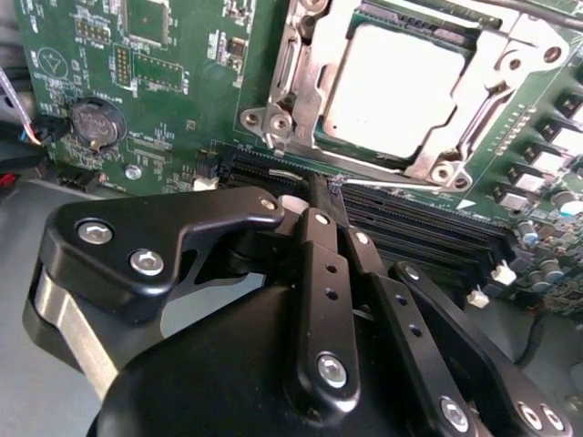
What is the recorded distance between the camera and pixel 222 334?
6.9 cm

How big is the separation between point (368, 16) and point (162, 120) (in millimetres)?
94

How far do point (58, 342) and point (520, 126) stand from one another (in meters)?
0.163

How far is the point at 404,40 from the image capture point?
117mm

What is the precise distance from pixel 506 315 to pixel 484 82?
136 millimetres

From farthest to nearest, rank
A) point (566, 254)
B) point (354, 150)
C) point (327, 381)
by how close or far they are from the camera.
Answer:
point (566, 254), point (354, 150), point (327, 381)

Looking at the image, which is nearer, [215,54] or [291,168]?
[215,54]

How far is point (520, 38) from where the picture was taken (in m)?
0.116

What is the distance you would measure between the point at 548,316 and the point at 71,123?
0.893ft

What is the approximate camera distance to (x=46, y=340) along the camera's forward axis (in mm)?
79

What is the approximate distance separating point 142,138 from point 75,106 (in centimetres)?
3.0

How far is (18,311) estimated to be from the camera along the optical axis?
0.443ft

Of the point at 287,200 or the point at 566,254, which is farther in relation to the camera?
the point at 566,254

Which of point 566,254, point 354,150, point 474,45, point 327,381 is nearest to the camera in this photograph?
point 327,381

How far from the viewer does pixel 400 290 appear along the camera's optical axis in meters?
0.097

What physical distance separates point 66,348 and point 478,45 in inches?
5.61

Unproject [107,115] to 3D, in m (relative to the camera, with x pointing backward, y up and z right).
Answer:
(-0.152, 0.043, -0.078)

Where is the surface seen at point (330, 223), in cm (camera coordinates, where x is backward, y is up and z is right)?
(-11.8, -0.2, 1.3)

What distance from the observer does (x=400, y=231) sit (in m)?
0.177

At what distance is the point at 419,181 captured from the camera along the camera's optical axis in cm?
15.6

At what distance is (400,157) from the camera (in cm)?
14.5

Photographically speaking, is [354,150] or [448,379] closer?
[448,379]

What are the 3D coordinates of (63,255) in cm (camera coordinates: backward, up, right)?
(-6.7, -0.7, -4.3)
